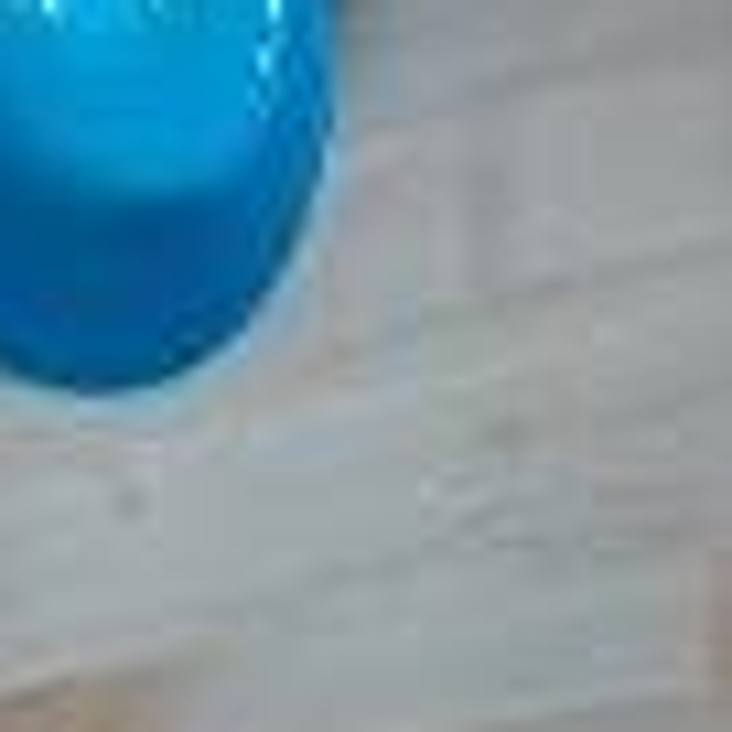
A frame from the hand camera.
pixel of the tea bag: Not in view.
distance the point at [156, 382] to the blue bowl at [59, 48]: 68 millimeters.
straight-line distance the point at [349, 489] to the point at [145, 48]: 108 millimeters.
the point at [156, 166] compared to the point at [242, 726], nearer: The point at [156, 166].
